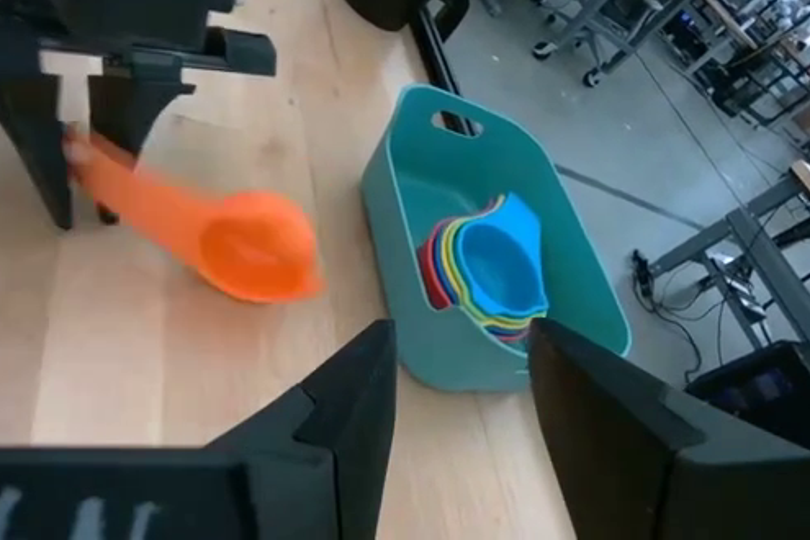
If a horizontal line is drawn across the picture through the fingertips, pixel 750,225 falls above it.
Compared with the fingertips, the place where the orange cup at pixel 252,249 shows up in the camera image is higher.
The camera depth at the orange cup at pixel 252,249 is 0.233 m.
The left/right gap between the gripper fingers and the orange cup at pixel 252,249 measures 0.080 m left.
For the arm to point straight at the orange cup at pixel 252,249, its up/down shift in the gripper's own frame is 0.026 m down.
